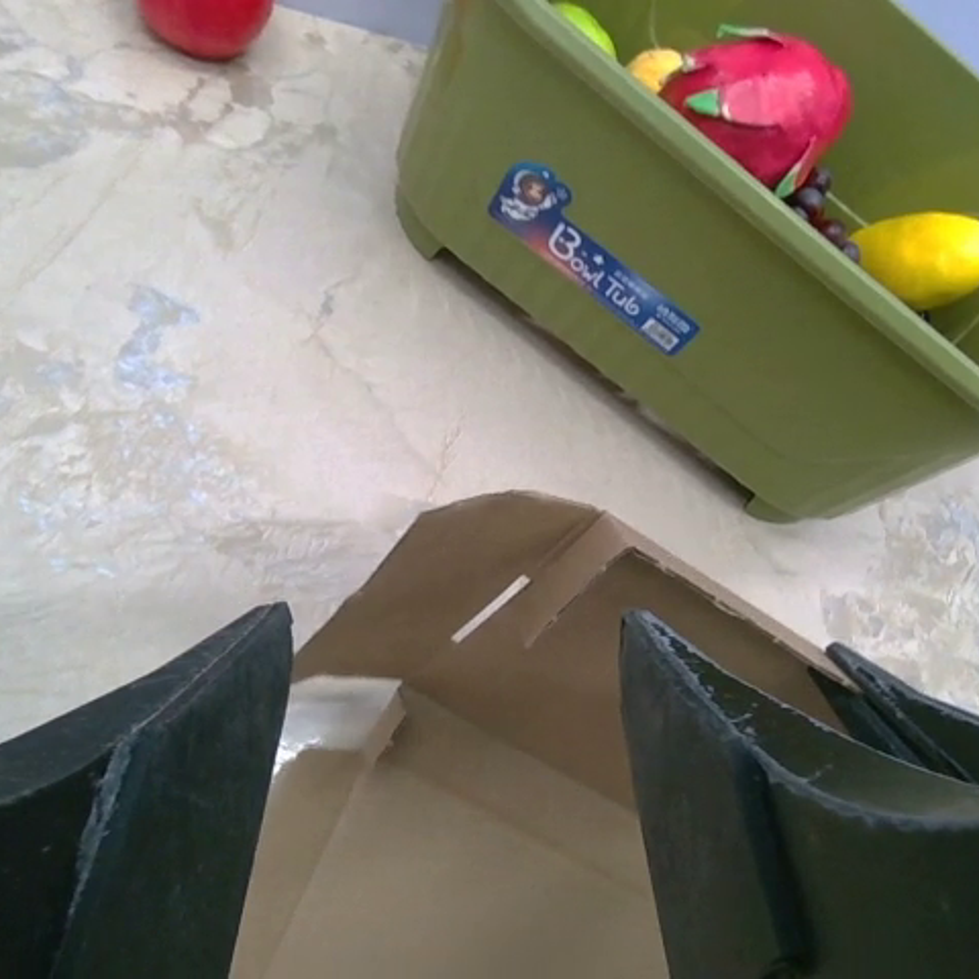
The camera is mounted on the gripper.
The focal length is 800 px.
Is the box at pixel (449, 835) to the right of the gripper? Answer in JSON.
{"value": false}

Does the gripper undershoot the green basket at pixel (790, 368) with its fingertips when it advances 20 inches in its pointing direction? Answer in JSON.
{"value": false}

which direction does the box at pixel (449, 835) need to be dragged to reach the green basket at pixel (790, 368), right or left? Answer in JSON.
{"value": "right"}

Advancing 5 inches: do the gripper fingertips stop short of the blue label? Answer in JSON.
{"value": true}

The green basket at pixel (790, 368) is fixed in place; which horizontal direction should the blue label be shifted to reach it? Answer in JSON.
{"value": "right"}

is the box at pixel (449, 835) down or up from the blue label in the photo? one word answer
Answer in JSON.
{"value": "down"}

do the fingertips undershoot the box at pixel (449, 835) when the gripper goes 2.3 inches forward? Answer in JSON.
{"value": false}

